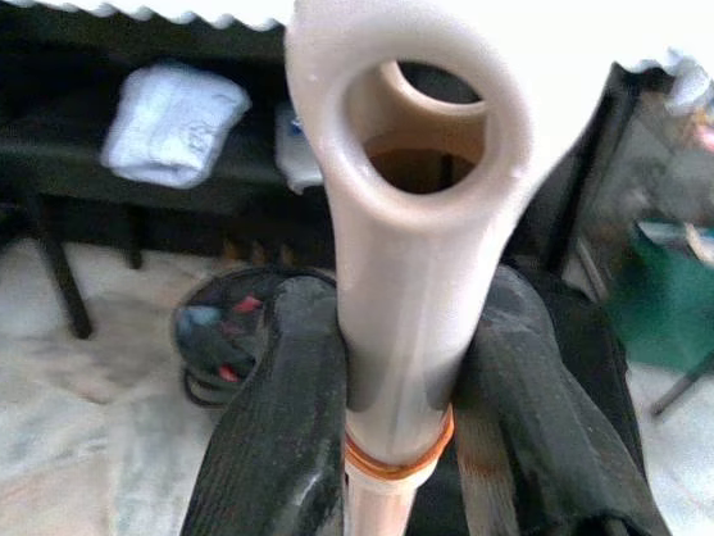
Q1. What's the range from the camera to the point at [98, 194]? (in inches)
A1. Close to 33.5 in.

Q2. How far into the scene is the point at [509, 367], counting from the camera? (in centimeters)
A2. Close to 7.0 cm.

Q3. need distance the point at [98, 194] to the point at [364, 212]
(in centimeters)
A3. Roughly 89.9 cm in a straight line.

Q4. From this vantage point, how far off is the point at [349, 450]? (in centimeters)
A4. Maybe 10.6 cm.

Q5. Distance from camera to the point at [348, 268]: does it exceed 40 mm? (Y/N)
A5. Y

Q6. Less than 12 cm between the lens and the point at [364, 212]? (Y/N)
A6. Y

